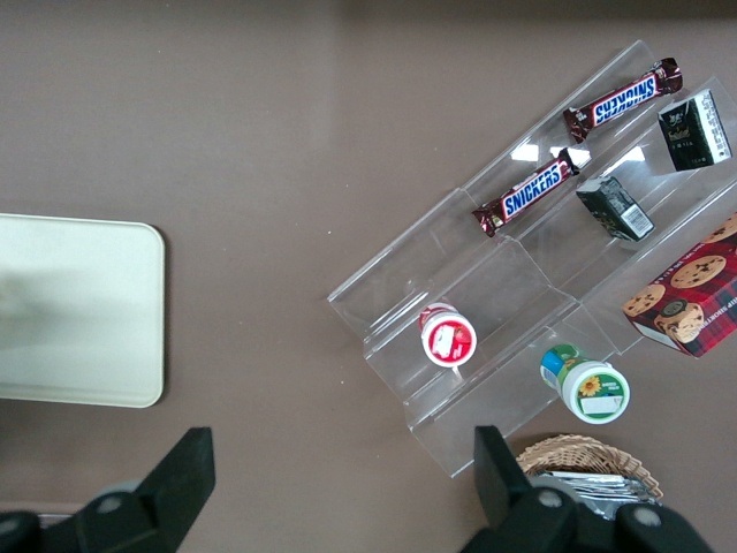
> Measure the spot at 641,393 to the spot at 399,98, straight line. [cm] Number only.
50.4
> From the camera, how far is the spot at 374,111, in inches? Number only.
23.0
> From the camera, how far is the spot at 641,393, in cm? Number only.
61.4
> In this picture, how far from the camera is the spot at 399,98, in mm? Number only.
581
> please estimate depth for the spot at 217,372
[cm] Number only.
63.3
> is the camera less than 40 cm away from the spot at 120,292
nope
